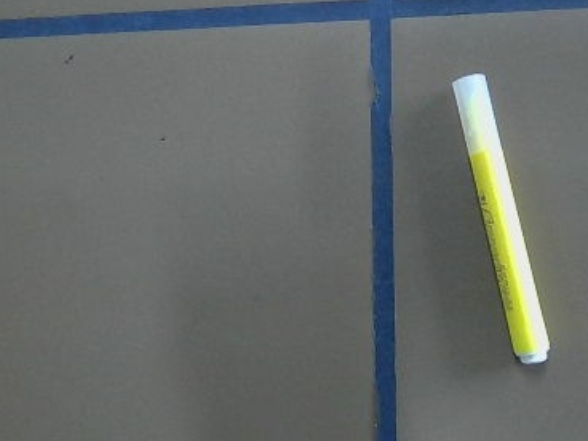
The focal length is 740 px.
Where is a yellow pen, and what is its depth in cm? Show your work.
Location: (515, 280)
Edge pixels: (466, 77), (535, 363)
Size in pixels = √((535 − 466)² + (363 − 77)²) = 294 px
Actual size ≈ 13.3 cm
Depth = focal length × actual size ÷ size in pixels = 740 × 13.3 ÷ 294 = 33.5 cm
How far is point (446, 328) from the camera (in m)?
0.345
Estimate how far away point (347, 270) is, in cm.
35.3
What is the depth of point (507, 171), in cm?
34.8
